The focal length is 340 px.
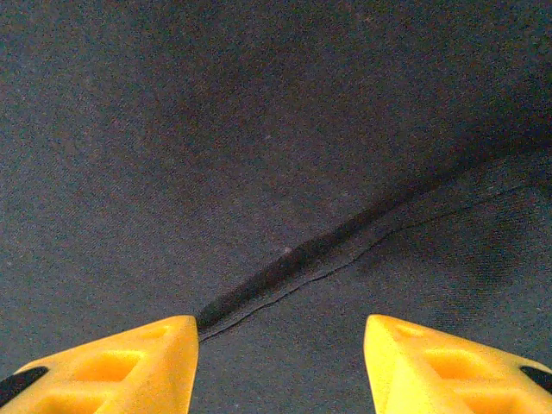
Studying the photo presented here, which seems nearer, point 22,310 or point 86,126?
point 86,126

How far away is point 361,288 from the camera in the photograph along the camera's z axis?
0.117 meters

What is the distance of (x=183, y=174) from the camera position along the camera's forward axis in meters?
0.113

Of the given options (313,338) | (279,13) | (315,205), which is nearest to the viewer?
(279,13)

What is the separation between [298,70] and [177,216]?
2.62 inches

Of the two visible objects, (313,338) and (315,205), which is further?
(313,338)

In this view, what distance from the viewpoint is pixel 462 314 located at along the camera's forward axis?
0.370 ft

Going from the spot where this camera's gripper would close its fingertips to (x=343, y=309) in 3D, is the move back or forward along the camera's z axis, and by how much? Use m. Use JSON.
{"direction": "forward", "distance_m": 0.030}

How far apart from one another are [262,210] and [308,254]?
2.2 centimetres

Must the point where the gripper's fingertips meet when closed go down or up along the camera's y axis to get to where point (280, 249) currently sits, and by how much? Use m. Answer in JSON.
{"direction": "up", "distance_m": 0.019}

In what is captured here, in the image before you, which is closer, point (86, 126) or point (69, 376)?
point (69, 376)

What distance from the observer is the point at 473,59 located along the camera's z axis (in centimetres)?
8.0

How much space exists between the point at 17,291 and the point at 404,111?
0.636 ft

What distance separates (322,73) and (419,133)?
31mm

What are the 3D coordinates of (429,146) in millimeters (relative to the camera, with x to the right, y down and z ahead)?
(41, -16, 91)

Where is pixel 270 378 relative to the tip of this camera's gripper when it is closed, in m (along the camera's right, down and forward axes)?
(-0.005, 0.044, 0.059)

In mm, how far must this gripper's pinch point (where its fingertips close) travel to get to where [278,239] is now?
32

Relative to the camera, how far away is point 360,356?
13.3 centimetres

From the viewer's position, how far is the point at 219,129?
0.103 meters

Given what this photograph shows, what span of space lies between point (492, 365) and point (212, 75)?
95 mm

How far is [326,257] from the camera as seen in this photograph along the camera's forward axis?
11.4 centimetres

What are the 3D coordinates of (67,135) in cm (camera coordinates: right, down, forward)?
(-7.4, -2.4, 11.7)

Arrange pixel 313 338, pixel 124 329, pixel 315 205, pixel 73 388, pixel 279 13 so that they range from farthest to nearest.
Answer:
pixel 124 329 > pixel 313 338 > pixel 315 205 > pixel 279 13 > pixel 73 388

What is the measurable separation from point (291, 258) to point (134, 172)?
0.206 ft

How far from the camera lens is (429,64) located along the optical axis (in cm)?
8.2

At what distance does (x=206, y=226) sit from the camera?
0.121 metres

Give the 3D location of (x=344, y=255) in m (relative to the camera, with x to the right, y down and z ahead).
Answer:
(0.022, 0.017, 0.113)
